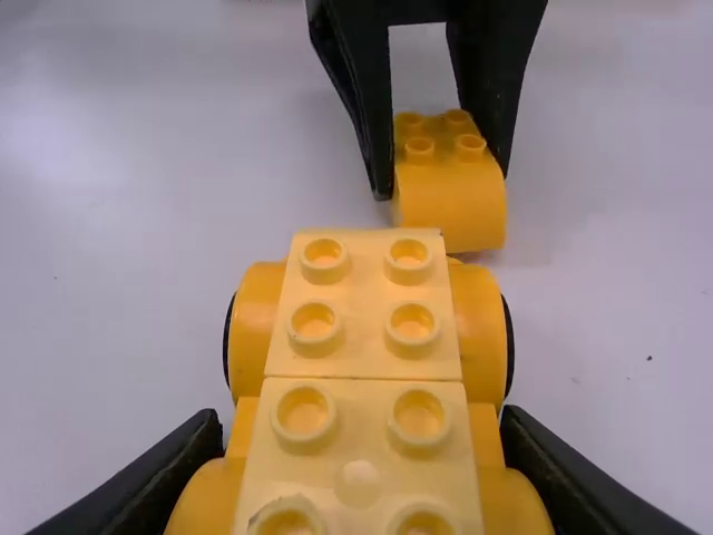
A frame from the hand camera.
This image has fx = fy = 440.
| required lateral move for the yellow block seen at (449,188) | right |
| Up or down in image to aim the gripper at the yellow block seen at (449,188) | up |
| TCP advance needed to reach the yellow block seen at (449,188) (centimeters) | 6.0 |
